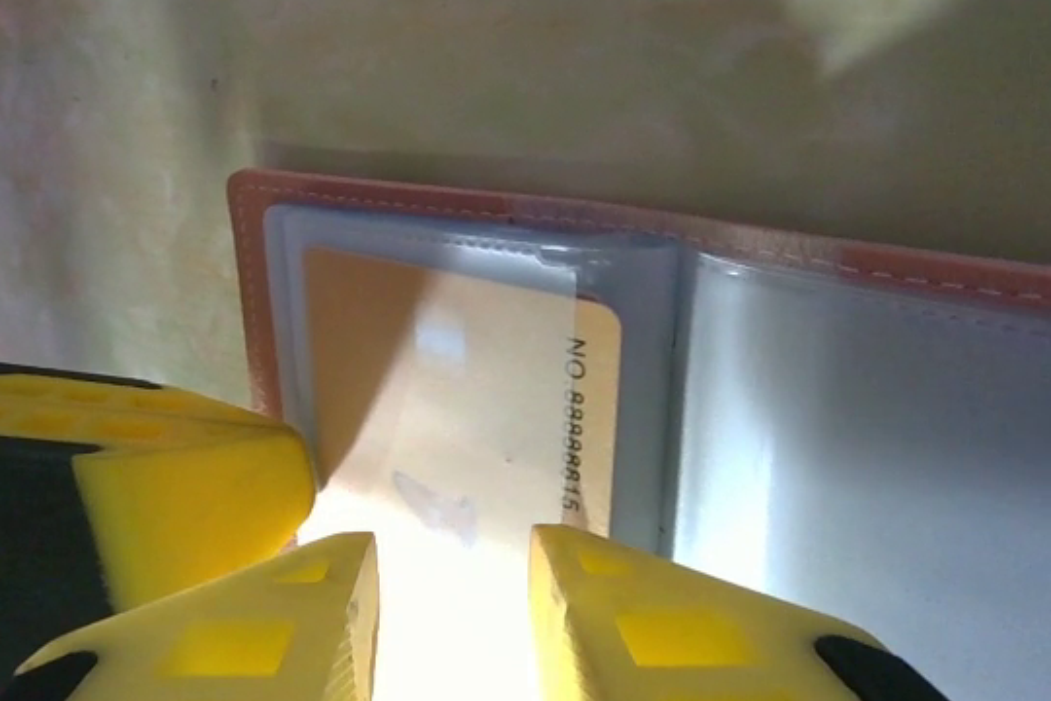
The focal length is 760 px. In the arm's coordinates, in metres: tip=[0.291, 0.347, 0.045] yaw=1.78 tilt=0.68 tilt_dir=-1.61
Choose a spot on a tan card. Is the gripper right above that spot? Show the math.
Tan card: at (434, 384)
Spot straight below the gripper: (527, 502)
Error right in the picture: about -0.016 m
Error up in the picture: about 0.014 m
Picture right, in the arm's axes = (cos(yaw), sin(yaw)) = (cos(1.78), sin(1.78)) = (-0.208, 0.978)
Picture up, in the arm's axes = (-sin(yaw), cos(yaw)) = (-0.978, -0.208)
Move = error right * picture right + error up * picture up = -0.016 * (-0.208, 0.978) + 0.014 * (-0.978, -0.208) = (-0.010, -0.019) m
Goal = tip + move = (0.291, 0.347) + (-0.010, -0.019) = (0.281, 0.328) m
Length of the move = sqrt((-0.010)^2 + (-0.019)^2) = 0.021 m
Lined up (within 0.02 m)? 0.021 >= 0.02, so no
